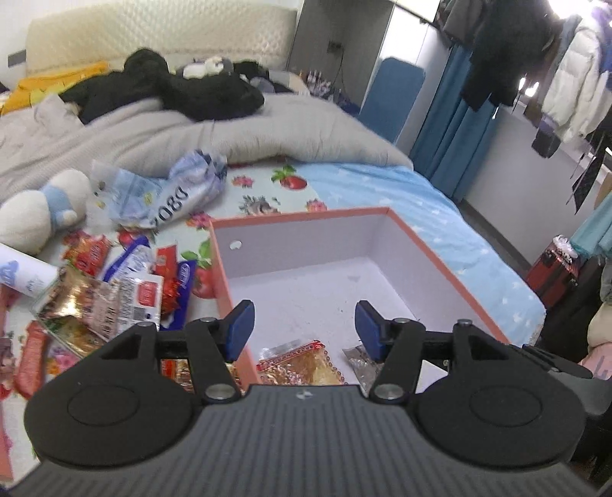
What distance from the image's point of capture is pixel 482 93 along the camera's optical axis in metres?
1.06

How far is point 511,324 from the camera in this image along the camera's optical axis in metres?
0.47

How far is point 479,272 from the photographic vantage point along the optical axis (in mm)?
585

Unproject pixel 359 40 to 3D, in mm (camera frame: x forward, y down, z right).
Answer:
(1587, -1370, 365)

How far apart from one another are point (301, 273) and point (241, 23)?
1.72 m

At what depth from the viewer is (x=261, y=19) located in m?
1.41

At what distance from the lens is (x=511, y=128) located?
5.174 feet

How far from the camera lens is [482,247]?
68.1cm

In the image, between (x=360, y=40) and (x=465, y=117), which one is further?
(x=465, y=117)

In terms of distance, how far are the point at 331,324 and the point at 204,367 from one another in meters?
0.35

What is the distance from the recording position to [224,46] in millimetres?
1431

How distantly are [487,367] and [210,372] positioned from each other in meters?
0.07

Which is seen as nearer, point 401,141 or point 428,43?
point 428,43

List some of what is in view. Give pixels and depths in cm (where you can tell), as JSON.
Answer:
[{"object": "white tube", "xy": [23, 272]}, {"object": "orange snack packet", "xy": [302, 363], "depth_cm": 33.7}, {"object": "plush toy", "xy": [38, 210]}, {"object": "red suitcase", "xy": [555, 268]}, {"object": "open orange-rimmed box", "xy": [408, 261], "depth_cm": 44.8}, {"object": "grey clear packet", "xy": [360, 363]}]

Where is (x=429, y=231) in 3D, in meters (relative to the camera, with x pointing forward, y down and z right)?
(0.665, -0.022, 0.306)

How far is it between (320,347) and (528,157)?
2.09 m

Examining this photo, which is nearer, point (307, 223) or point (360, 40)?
point (307, 223)

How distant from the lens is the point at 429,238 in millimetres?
641
